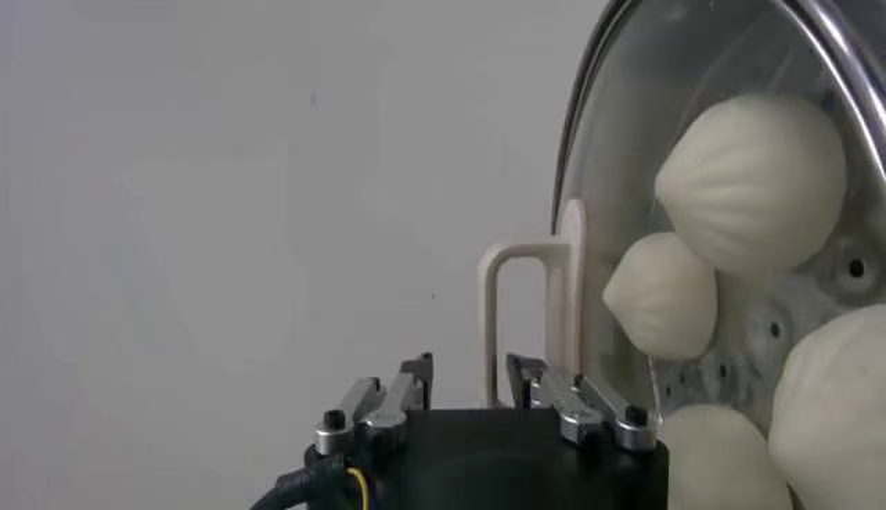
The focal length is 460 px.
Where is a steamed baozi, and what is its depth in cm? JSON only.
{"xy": [752, 176], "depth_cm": 17.2}
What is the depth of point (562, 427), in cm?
15.5
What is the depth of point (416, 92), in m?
0.508
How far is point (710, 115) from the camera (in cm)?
19.3
